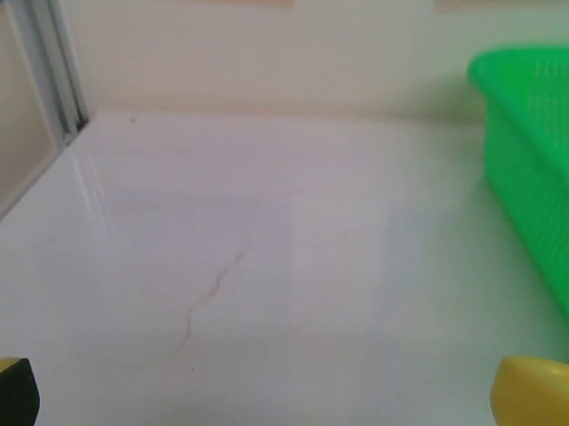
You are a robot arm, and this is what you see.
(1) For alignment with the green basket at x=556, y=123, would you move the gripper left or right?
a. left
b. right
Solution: b
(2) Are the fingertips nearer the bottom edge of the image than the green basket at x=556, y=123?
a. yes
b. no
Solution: a
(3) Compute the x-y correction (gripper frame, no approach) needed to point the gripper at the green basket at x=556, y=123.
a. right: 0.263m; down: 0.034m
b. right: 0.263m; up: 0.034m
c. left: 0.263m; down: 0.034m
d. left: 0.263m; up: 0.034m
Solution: a
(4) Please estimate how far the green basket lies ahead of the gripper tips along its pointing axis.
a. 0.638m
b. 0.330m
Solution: b
